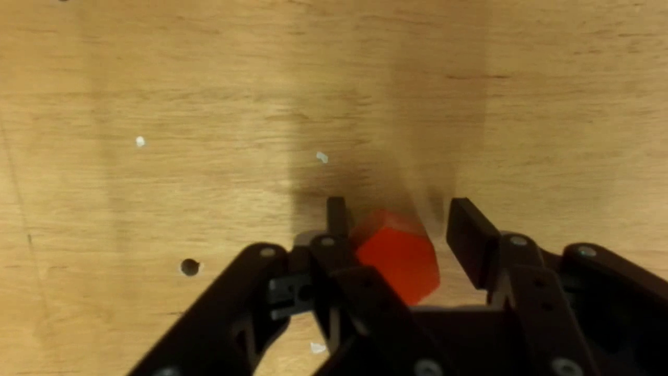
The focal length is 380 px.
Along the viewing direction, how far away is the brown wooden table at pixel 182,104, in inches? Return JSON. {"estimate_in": 6.7}
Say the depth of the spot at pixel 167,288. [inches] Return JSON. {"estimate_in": 7.6}
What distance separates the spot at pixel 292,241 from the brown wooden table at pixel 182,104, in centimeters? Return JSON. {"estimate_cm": 8.0}
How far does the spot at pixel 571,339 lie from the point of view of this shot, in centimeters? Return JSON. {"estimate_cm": 7.4}
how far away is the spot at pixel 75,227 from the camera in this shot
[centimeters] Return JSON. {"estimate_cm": 18.9}
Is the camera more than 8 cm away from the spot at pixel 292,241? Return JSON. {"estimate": true}
